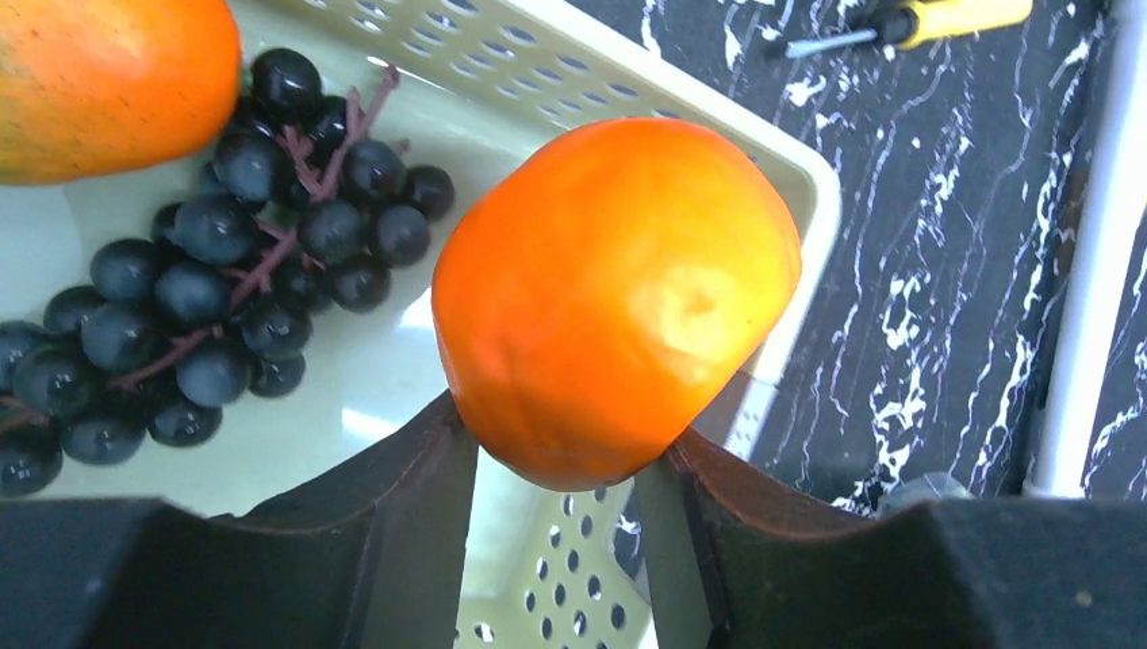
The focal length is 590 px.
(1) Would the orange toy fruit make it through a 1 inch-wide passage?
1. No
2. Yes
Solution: 1. No
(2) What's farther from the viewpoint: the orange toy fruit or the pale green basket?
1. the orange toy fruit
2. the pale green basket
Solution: 2. the pale green basket
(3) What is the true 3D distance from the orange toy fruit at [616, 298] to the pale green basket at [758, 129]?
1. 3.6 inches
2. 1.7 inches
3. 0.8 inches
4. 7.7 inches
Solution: 1. 3.6 inches
